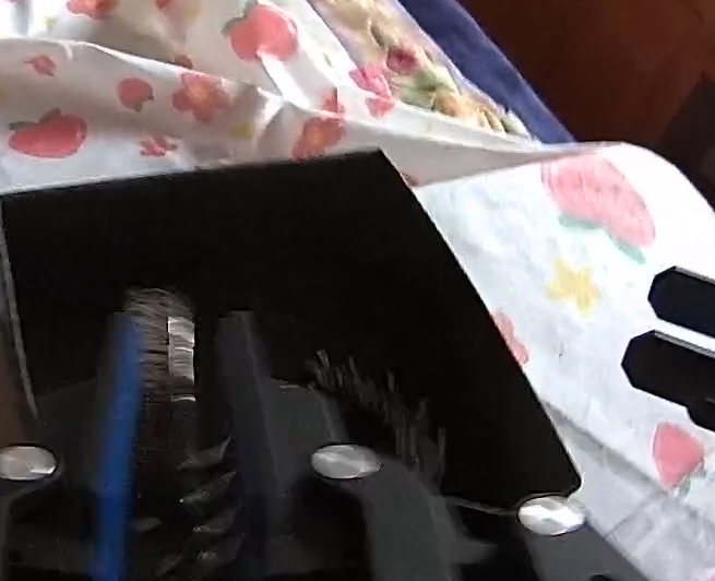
What depth would a depth sensor at the camera report for the point at column 284, row 496?
=> 80 millimetres
What depth would a depth sensor at the camera report for the point at column 147, row 42?
=> 702 millimetres
What depth would a depth sensor at the camera report for the point at column 128, row 465?
=> 84 millimetres
What depth would a depth sensor at the camera report for the point at column 273, row 270?
=> 222 millimetres
What depth would a depth sensor at the camera report for the point at column 510, row 439?
=> 188 millimetres
What depth would a depth sensor at the camera report for the point at column 664, row 105?
=> 1250 millimetres
Please determine how far apart the point at column 147, row 42 and the point at column 128, row 465 are.
=> 721 millimetres
In this picture, how far from the camera is the point at column 323, row 106?
=> 656 millimetres
